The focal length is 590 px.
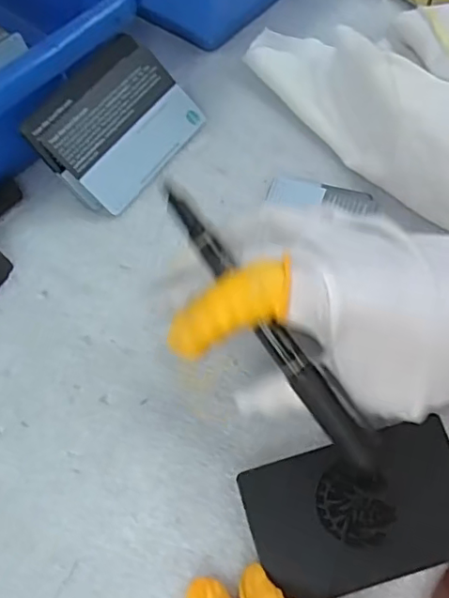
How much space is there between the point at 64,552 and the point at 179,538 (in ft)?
0.152

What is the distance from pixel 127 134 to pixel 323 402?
7.37 inches

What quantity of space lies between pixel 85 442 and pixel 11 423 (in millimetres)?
35

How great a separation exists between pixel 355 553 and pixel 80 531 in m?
0.109

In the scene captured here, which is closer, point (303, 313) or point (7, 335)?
point (303, 313)

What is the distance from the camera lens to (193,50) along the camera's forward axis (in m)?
0.381

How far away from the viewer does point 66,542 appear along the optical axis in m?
0.233

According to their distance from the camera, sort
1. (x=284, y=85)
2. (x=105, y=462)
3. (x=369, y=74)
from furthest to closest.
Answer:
1. (x=284, y=85)
2. (x=369, y=74)
3. (x=105, y=462)

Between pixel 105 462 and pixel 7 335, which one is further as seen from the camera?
pixel 7 335

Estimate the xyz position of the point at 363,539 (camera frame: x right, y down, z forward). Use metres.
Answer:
(0.053, 0.092, 0.221)

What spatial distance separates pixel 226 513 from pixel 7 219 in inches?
7.62

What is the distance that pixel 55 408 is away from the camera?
26.3 cm

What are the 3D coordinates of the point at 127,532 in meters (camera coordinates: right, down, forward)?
(-0.039, 0.094, 0.234)

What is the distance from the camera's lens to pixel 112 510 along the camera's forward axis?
0.239m

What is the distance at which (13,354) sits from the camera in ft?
0.913

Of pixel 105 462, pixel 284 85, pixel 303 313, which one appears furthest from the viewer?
pixel 284 85

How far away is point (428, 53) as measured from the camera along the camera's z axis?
331 millimetres

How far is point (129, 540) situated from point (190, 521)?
0.025m

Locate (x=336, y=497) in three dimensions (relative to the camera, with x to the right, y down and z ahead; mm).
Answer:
(44, 78, 227)

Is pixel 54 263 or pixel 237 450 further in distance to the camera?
pixel 54 263

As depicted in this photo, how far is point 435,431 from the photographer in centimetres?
23.0

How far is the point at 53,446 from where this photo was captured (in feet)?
0.833

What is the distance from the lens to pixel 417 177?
0.291m
